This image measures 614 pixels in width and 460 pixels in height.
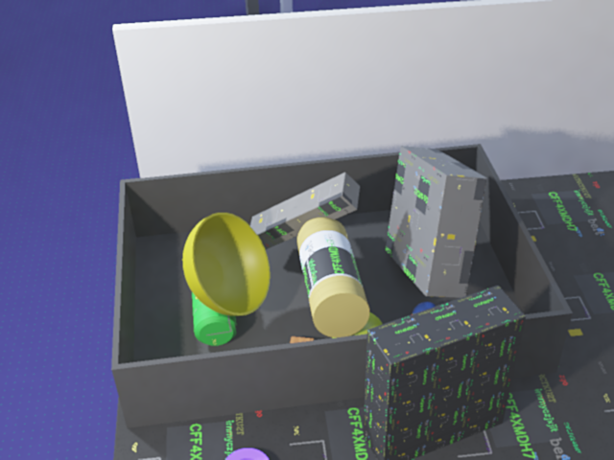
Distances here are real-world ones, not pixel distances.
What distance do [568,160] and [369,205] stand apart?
59.4 cm

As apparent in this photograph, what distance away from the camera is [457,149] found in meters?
1.380

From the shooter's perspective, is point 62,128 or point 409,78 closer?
point 409,78

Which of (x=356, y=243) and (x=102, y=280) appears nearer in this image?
(x=356, y=243)

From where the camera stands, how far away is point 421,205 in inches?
46.76

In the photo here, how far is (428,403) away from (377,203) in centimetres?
50.6

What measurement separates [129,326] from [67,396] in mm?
1186

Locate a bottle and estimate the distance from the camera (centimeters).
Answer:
(332,278), 110.8 centimeters

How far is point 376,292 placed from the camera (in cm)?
128.9

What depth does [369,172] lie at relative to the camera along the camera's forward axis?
54.56 inches

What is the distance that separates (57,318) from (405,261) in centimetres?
155.3

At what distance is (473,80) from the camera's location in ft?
5.366

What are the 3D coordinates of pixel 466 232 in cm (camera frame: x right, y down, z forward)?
(21.8, 0.3, 112.8)

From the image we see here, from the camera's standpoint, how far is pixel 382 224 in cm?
141.5

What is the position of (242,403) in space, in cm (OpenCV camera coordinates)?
(-8.7, 23.4, 110.9)

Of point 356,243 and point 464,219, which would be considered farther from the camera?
point 356,243

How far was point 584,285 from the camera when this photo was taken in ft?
4.255

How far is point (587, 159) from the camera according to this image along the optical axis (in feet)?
5.894
